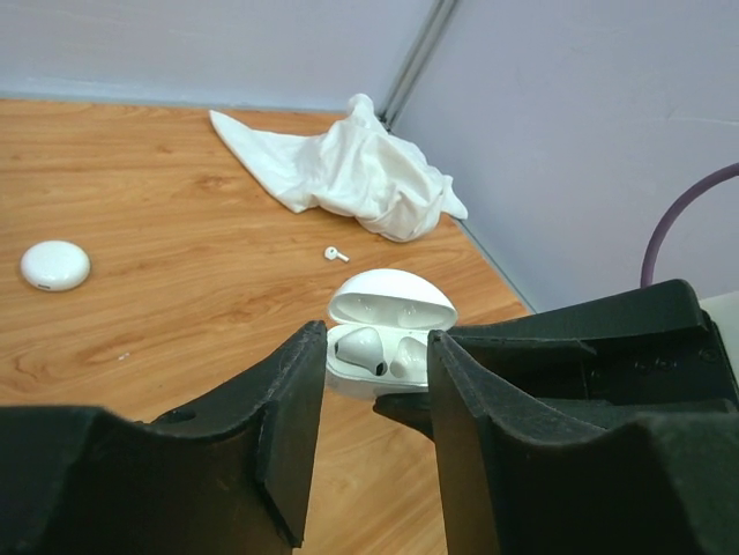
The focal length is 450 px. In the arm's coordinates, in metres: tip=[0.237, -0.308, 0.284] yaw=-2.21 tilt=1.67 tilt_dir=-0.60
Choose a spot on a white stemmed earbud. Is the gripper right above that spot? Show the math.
White stemmed earbud: at (360, 347)
Where the gripper would land: (368, 345)
Error right in the image ≈ -0.003 m
Error up in the image ≈ -0.001 m
Image right, in the arm's axes = (cos(yaw), sin(yaw)) = (cos(-2.21), sin(-2.21)) = (-0.597, -0.803)
Image up, in the arm's axes = (-sin(yaw), cos(yaw)) = (0.803, -0.597)
Move = error right × image right + error up × image up = -0.003 × (-0.597, -0.803) + (-0.001) × (0.803, -0.597) = (0.001, 0.003) m
Goal = tip + move = (0.237, -0.308) + (0.001, 0.003) = (0.238, -0.305) m
Length of the move = √(0.001² + 0.003²) = 0.003 m
Lined up (within 0.02 m)? 0.003 < 0.02, so yes
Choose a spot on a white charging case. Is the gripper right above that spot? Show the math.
White charging case: at (390, 301)
Where the gripper would land: (368, 345)
Error right in the image ≈ 0.002 m
Error up in the image ≈ 0.010 m
Image right, in the arm's axes = (cos(yaw), sin(yaw)) = (cos(-2.21), sin(-2.21)) = (-0.597, -0.803)
Image up, in the arm's axes = (-sin(yaw), cos(yaw)) = (0.803, -0.597)
Move = error right × image right + error up × image up = 0.002 × (-0.597, -0.803) + 0.010 × (0.803, -0.597) = (0.007, -0.008) m
Goal = tip + move = (0.237, -0.308) + (0.007, -0.008) = (0.244, -0.316) m
Length of the move = √(0.007² + (-0.008)²) = 0.011 m
Lined up (within 0.02 m)? 0.011 < 0.02, so yes
